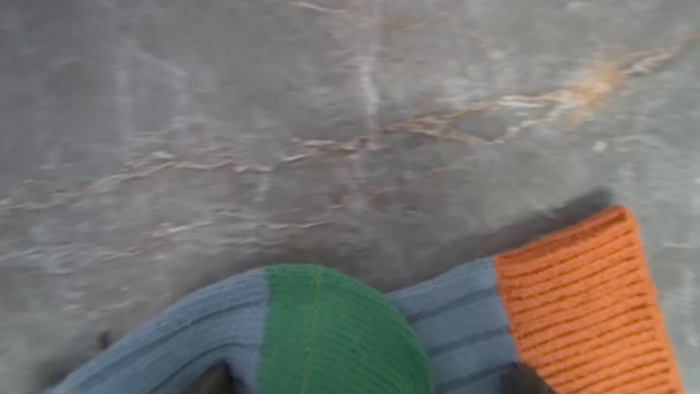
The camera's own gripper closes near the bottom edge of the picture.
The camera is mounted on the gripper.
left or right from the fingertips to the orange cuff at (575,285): right
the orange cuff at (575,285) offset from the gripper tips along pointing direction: 0.9 centimeters
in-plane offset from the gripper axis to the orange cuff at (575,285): right 5.9 centimeters; up 2.6 centimeters
